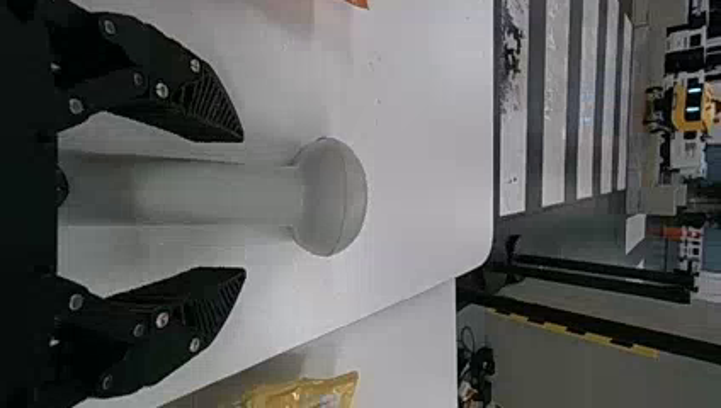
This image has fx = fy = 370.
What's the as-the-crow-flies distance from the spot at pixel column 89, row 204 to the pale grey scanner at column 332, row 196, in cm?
11.1 cm.
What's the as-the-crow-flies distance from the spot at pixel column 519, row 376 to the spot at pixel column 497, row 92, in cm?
161.2 cm.
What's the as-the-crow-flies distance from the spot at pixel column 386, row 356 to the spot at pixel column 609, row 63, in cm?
484.7 cm.
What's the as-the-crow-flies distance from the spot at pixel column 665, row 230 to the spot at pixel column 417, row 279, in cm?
1142.8 cm.
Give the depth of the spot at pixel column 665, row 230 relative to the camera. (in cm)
907.1 cm.
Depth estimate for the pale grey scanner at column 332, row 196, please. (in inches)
8.1 in.
